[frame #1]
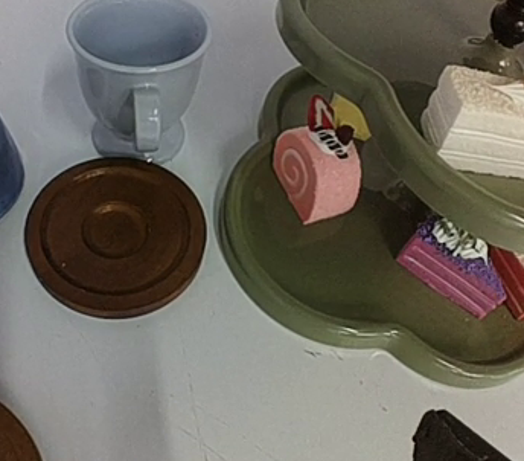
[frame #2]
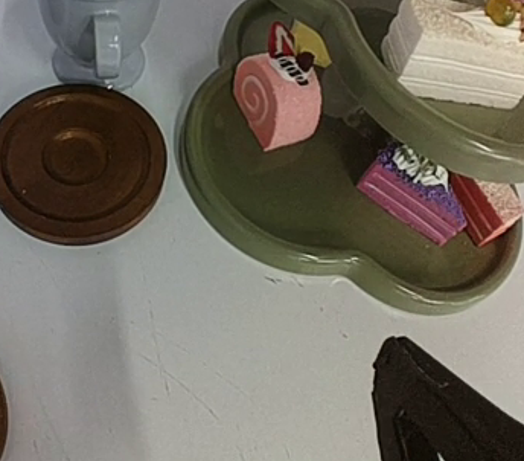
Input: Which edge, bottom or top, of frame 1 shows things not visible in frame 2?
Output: top
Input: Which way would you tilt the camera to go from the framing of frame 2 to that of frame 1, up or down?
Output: up
